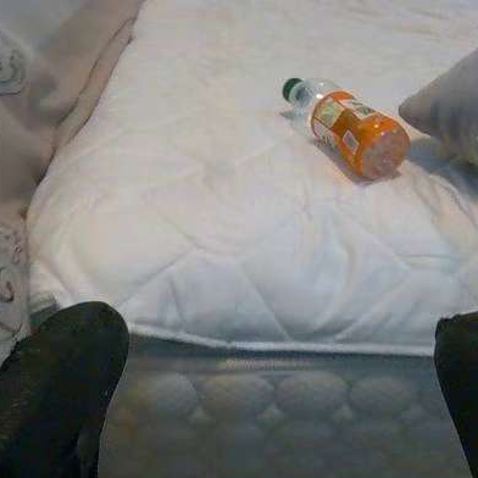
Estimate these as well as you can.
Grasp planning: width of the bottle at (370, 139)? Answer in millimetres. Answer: 49 millimetres
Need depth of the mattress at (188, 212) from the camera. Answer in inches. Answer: 18.0 inches
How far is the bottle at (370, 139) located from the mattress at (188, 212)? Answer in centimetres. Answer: 17.8 centimetres
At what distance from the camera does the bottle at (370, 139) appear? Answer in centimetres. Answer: 45.0 centimetres
